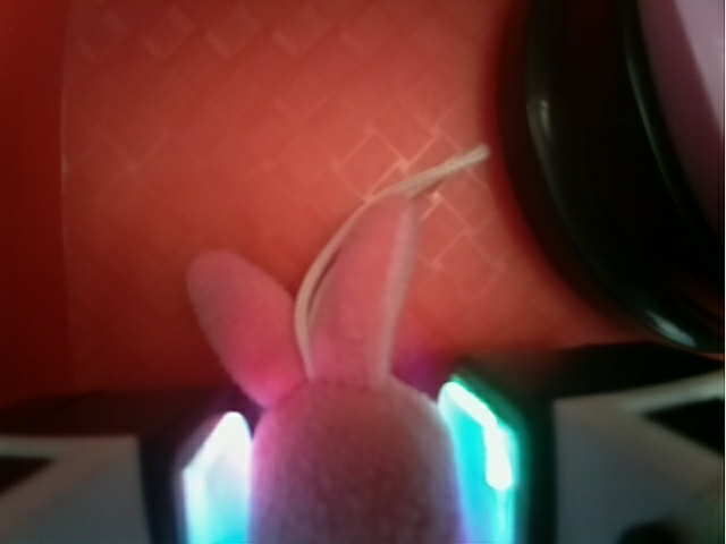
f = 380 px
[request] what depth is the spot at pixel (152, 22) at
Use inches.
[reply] about 2.9 inches
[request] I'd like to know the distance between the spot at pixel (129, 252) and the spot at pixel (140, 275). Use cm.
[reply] about 0.5 centimetres
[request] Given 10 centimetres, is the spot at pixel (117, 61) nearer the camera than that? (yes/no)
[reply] yes
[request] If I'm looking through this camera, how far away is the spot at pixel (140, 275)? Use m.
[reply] about 0.076 metres
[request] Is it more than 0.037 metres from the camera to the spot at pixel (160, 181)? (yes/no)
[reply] yes
